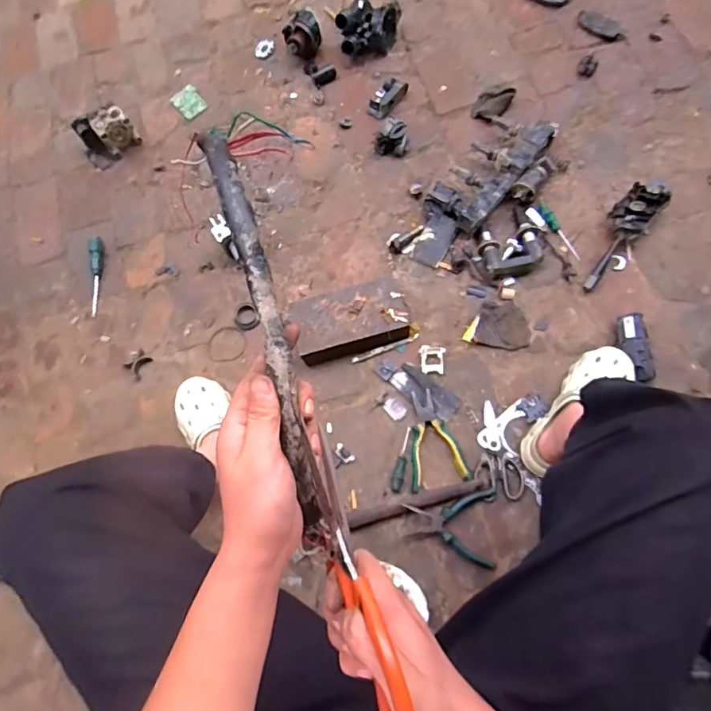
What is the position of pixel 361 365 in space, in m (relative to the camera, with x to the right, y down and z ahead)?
(0.012, 0.020, 1.013)

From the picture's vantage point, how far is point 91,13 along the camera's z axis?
1400 mm

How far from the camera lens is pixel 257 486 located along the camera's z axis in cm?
31.4

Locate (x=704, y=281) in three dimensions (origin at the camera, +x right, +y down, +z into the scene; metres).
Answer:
(0.660, -0.141, 0.968)

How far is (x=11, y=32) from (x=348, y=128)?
1034 millimetres

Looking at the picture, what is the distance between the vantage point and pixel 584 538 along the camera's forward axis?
455 millimetres

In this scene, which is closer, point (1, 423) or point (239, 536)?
point (239, 536)

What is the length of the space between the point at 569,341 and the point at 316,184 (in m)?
0.636

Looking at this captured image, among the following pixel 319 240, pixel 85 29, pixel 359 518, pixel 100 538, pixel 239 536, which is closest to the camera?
pixel 239 536

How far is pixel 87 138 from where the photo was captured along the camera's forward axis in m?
1.221

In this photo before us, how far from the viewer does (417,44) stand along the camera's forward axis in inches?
48.20

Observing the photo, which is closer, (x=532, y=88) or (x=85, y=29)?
(x=532, y=88)

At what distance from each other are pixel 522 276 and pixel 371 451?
1.507 ft

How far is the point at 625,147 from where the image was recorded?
106.6 centimetres

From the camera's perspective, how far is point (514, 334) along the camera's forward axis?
0.975 metres

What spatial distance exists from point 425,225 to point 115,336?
2.345 ft

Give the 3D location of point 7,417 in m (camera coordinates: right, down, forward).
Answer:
(-0.740, 0.131, 1.069)

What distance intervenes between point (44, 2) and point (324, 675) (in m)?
1.803

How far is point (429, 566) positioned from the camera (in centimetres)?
89.4

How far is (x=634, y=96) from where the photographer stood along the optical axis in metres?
1.106

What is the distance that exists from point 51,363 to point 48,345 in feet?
0.133

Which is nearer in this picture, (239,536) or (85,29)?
(239,536)

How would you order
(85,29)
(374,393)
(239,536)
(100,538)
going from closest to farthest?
(239,536)
(100,538)
(374,393)
(85,29)
